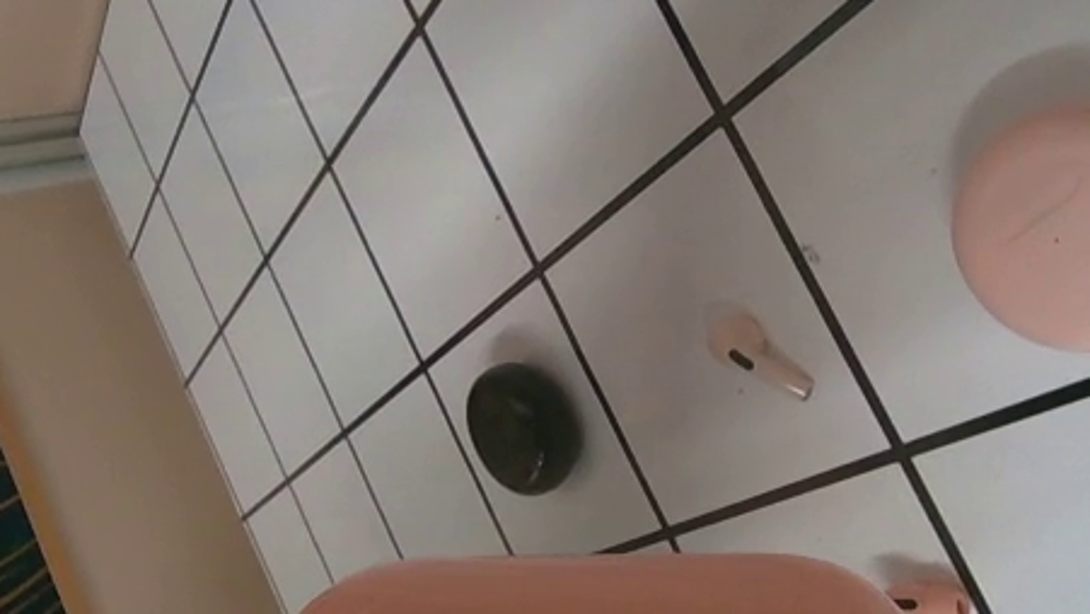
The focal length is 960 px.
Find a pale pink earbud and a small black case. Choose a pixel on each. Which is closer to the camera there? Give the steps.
Pale pink earbud: at (762, 354), depth ≈ 26.3 cm
Small black case: at (528, 424), depth ≈ 33.5 cm
Depths: 26.3 < 33.5
Closer to the camera: pale pink earbud
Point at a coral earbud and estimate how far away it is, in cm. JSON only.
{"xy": [924, 595], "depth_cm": 24.3}
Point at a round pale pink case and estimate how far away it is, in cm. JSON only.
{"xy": [1088, 228], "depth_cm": 17.7}
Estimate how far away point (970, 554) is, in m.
0.238
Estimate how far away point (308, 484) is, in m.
0.544
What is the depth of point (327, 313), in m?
0.464
